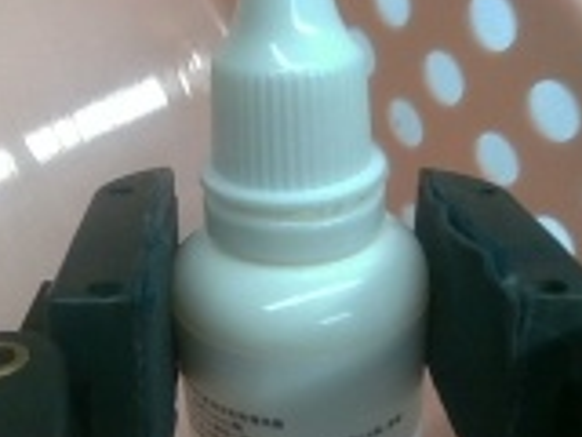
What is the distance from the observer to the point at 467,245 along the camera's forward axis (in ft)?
0.296

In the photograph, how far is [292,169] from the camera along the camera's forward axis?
0.091m

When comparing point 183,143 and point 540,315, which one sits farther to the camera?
point 183,143

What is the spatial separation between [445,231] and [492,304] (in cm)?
1.5

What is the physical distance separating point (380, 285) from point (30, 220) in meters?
0.089

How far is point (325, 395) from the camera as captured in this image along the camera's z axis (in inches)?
3.68

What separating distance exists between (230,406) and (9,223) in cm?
8.0

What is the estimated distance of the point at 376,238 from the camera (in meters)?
0.097

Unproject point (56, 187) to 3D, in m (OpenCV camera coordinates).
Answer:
(-0.048, -0.006, 0.160)

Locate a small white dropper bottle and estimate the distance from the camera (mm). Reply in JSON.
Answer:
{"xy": [296, 344], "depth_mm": 92}

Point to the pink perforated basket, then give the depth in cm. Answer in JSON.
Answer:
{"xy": [576, 140], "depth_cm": 10.8}

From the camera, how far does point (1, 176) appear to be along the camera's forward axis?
0.159 meters

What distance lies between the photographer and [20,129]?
163 mm

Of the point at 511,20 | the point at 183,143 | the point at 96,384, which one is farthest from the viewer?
the point at 183,143

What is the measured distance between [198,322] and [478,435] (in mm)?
35

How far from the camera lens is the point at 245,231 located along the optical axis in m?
0.092

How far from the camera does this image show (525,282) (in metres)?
0.080

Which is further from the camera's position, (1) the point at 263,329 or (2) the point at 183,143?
(2) the point at 183,143

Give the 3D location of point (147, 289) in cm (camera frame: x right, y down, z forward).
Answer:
(-1.5, 0.8, 8.3)
